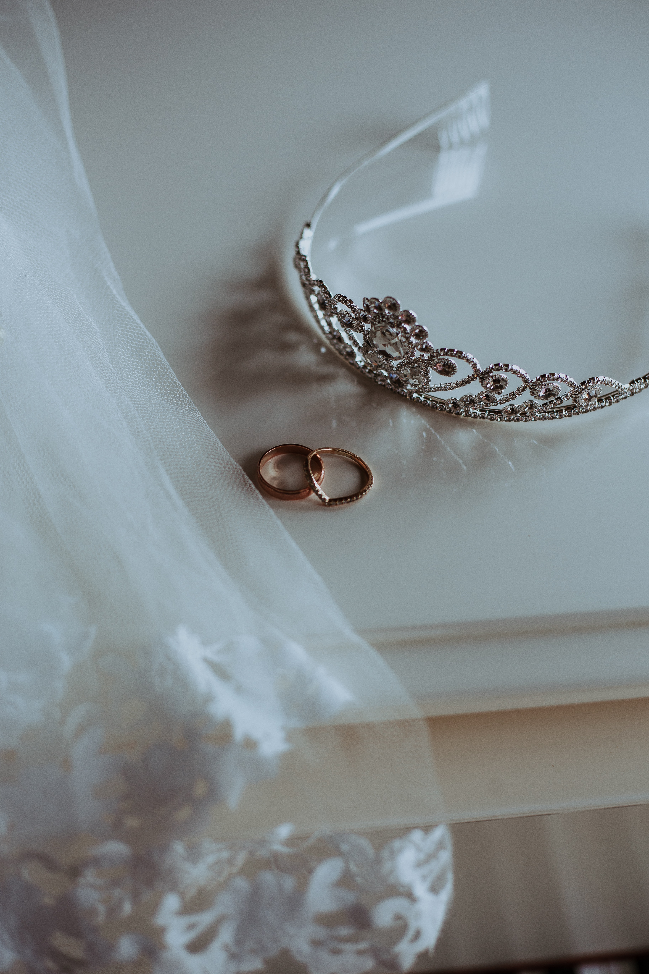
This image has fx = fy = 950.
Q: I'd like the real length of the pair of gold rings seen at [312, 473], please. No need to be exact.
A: roughly 34 millimetres
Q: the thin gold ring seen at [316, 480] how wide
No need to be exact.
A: roughly 21 millimetres
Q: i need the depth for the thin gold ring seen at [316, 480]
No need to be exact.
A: roughly 277 millimetres
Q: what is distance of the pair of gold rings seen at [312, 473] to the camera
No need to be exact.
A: roughly 277 millimetres
